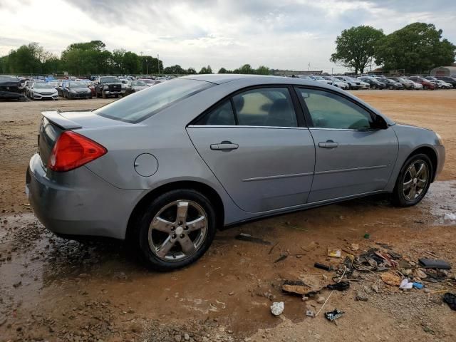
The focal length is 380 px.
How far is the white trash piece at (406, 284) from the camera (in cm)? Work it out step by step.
Endpoints: (399, 284), (412, 284)
Real span ~ 10.6 cm
Apparent span = 412 - 399 = 13 px
Distance = focal length * real span / apparent span = 380 * 10.6 / 13 = 309.8 cm
